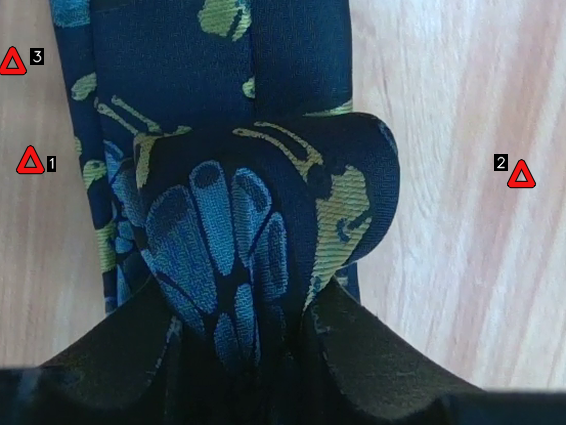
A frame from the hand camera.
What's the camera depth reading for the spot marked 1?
around 15.4cm
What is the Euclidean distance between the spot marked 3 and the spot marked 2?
around 12.2cm
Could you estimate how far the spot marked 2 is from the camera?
around 16.0cm
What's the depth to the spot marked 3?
around 14.9cm
